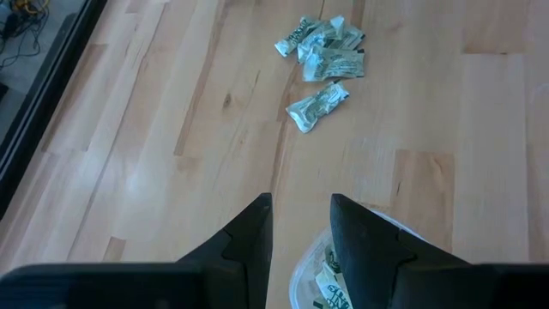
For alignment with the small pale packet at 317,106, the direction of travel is right.
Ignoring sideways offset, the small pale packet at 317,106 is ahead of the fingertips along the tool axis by 16.0cm.
